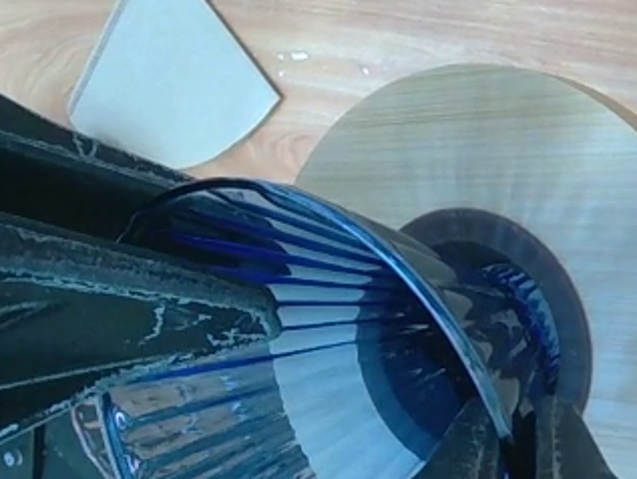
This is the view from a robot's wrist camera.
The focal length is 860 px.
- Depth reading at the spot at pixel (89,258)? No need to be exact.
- 6 in
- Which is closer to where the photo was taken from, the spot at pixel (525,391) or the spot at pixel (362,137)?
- The spot at pixel (525,391)
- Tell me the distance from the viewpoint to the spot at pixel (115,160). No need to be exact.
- 6 in
